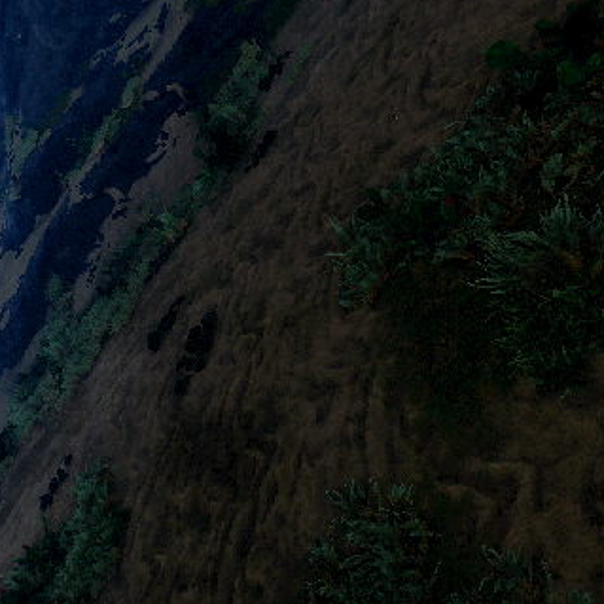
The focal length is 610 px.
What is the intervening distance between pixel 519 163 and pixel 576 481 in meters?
1.81

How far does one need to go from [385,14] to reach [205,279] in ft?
13.0

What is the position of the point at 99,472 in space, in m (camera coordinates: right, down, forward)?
(-2.21, 1.84, 6.90)

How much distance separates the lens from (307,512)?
11.3 ft

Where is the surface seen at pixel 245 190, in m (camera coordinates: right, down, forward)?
(-0.78, -1.57, 8.34)

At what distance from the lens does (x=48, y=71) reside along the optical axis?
63.1 ft

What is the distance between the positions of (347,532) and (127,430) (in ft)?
14.7

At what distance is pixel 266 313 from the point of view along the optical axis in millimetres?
5493

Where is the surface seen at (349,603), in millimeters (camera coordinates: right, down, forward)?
(216, 1330, 2800)

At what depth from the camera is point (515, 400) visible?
261 centimetres

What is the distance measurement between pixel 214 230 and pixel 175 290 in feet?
3.33

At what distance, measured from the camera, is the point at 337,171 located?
18.8ft

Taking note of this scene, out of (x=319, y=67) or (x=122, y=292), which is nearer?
(x=319, y=67)

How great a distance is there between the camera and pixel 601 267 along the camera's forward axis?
8.24ft

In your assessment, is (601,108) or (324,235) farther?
(324,235)

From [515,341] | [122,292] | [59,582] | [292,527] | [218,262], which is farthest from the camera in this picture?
[122,292]

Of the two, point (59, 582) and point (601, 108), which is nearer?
point (601, 108)

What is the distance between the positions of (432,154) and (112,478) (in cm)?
464

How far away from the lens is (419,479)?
286 centimetres

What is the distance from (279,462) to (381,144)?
9.36 ft

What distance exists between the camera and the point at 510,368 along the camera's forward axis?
271cm

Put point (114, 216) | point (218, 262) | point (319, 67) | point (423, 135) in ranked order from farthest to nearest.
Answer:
point (114, 216) → point (319, 67) → point (218, 262) → point (423, 135)

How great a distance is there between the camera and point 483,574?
7.69 feet
